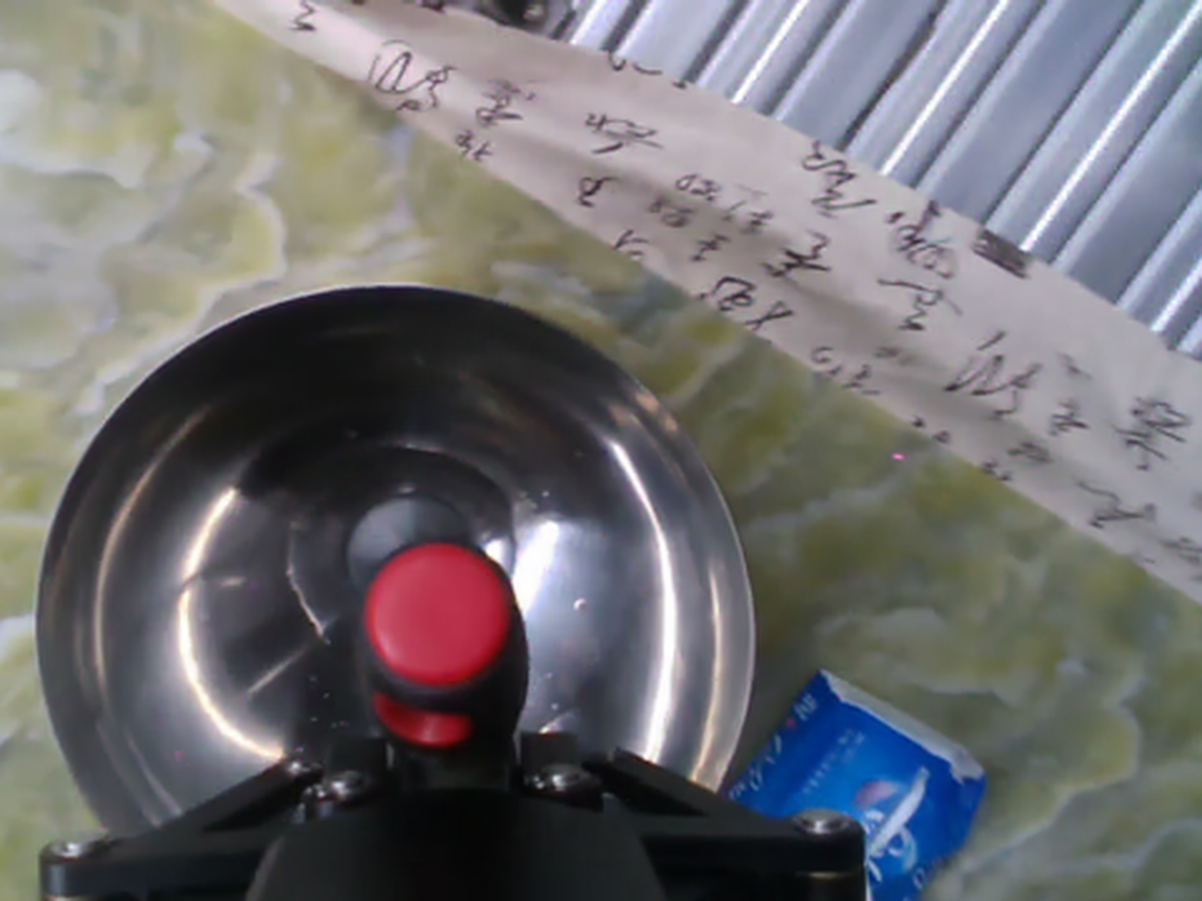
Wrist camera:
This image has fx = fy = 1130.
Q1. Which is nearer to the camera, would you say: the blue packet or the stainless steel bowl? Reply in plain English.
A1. It looks like the stainless steel bowl is nearer.

